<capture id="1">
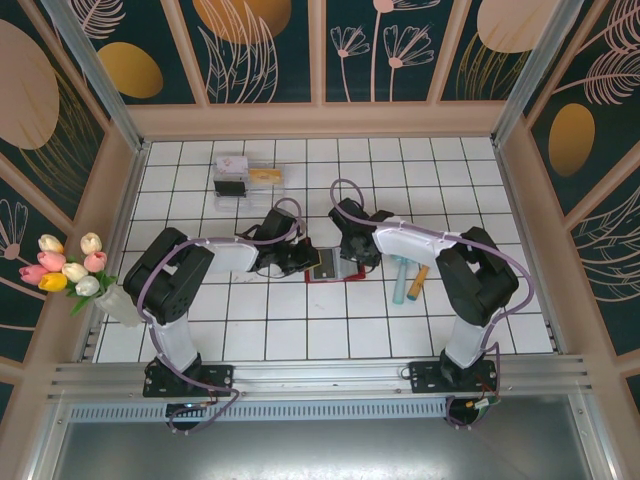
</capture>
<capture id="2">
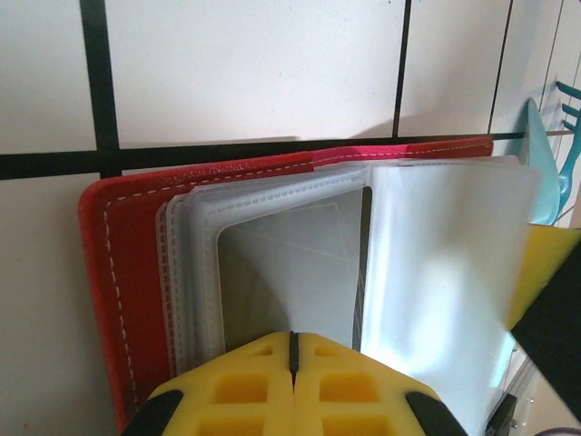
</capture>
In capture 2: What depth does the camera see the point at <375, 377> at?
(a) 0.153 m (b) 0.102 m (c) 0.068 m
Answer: (c)
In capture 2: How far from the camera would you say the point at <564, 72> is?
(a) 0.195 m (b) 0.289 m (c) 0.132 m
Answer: (b)
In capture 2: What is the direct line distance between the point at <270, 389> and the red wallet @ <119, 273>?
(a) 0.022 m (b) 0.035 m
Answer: (b)
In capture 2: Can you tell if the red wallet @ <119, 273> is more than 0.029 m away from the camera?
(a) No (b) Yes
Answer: (b)
